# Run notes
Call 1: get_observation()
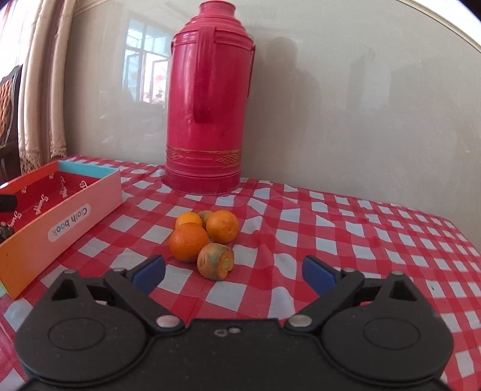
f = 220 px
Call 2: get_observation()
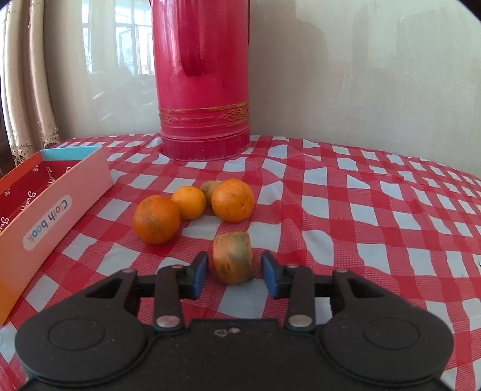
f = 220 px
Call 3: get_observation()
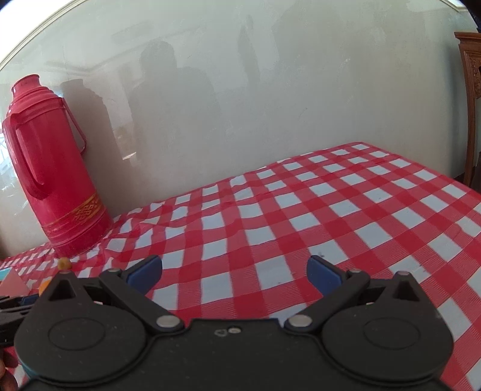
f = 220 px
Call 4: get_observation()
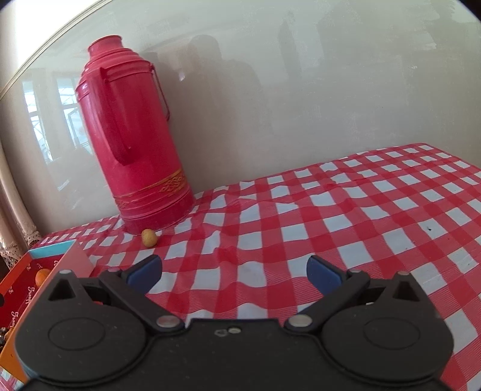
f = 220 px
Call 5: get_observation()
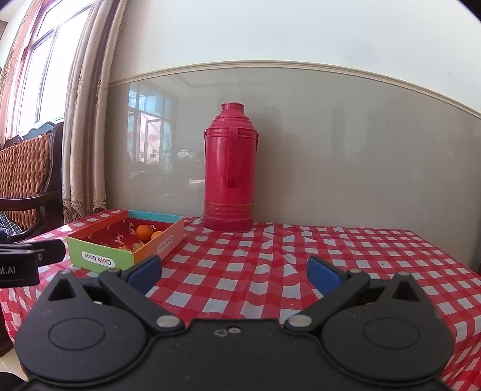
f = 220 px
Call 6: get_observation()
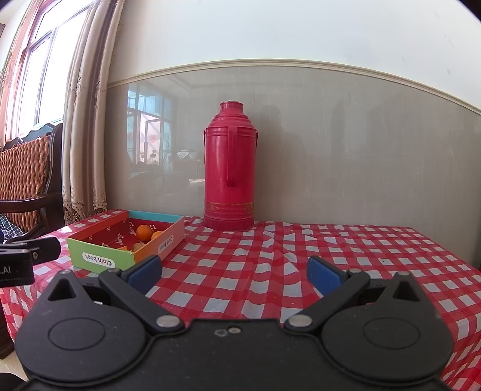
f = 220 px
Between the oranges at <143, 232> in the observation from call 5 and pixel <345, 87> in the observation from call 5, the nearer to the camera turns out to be the oranges at <143, 232> in the observation from call 5.
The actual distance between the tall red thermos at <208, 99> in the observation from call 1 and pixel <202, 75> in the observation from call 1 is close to 40 mm.
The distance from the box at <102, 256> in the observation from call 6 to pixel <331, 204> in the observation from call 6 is 675 mm.
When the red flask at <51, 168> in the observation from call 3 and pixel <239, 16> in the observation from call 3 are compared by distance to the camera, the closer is the red flask at <51, 168> in the observation from call 3.
